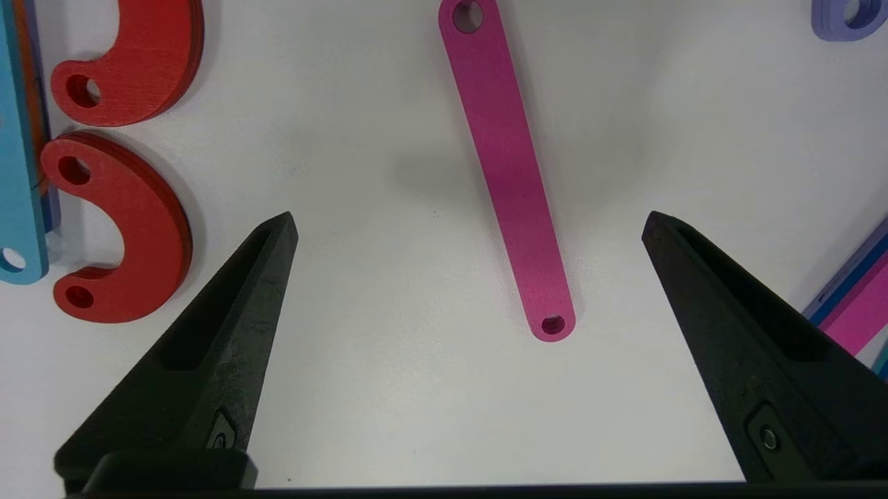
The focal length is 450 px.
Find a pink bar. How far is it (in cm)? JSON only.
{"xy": [510, 174], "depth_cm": 15.1}
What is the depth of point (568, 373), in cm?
19.2
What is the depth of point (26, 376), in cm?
19.1
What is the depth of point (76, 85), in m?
0.139
